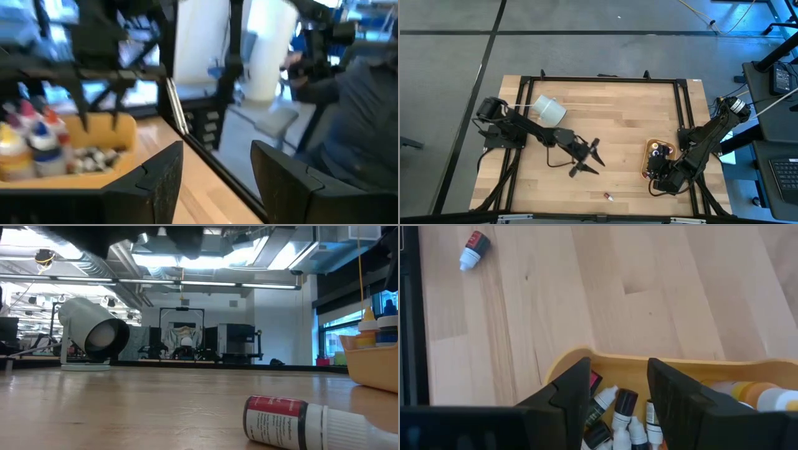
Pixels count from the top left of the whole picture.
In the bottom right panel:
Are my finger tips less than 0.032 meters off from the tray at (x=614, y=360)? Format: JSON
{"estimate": false}
